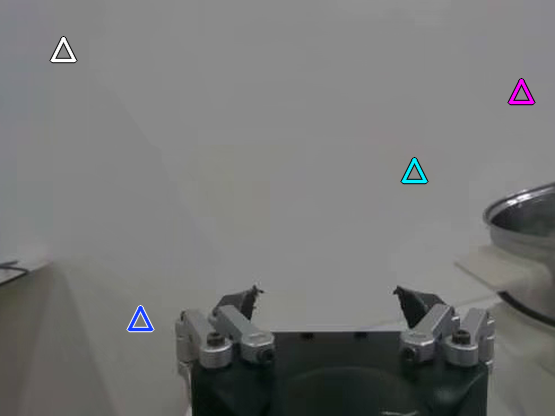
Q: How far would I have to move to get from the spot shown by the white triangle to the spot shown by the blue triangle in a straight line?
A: 18.9 in.
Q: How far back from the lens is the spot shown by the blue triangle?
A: 28.1 in.
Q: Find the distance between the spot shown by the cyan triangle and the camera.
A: 24.4 in.
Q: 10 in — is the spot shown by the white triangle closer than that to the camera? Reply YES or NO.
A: NO.
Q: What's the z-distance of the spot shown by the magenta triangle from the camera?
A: 22.8 in.
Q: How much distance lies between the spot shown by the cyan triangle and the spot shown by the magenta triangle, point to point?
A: 8.5 in.
